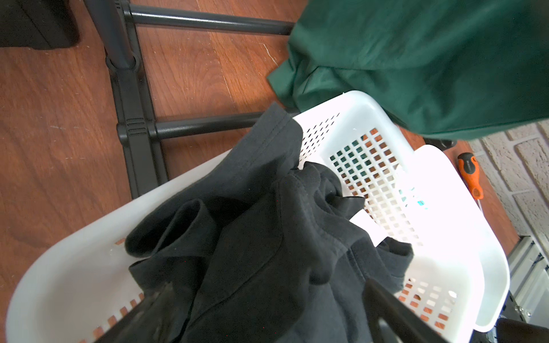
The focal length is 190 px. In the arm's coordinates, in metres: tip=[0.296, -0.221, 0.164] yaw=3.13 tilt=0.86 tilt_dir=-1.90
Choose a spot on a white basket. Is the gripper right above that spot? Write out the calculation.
White basket: at (77, 289)
Spot straight below the gripper: (253, 277)
Gap right in the picture ≈ -0.102 m
Gap up in the picture ≈ -0.005 m
Picture right, in the arm's axes = (cos(yaw), sin(yaw)) = (cos(3.13), sin(3.13)) = (-1.000, 0.012)
Picture up, in the arm's axes = (-sin(yaw), cos(yaw)) = (-0.012, -1.000)
Move = gap right × picture right + gap up × picture up = -0.102 × (-1.000, 0.012) + (-0.005) × (-0.012, -1.000) = (0.102, 0.004) m
New position = tip + move = (0.296, -0.221) + (0.102, 0.004) = (0.398, -0.217) m
Length of the move = √(0.102² + 0.004²) = 0.102 m
Lined up (within 0.02 m)? 0.102 ≥ 0.02, so no
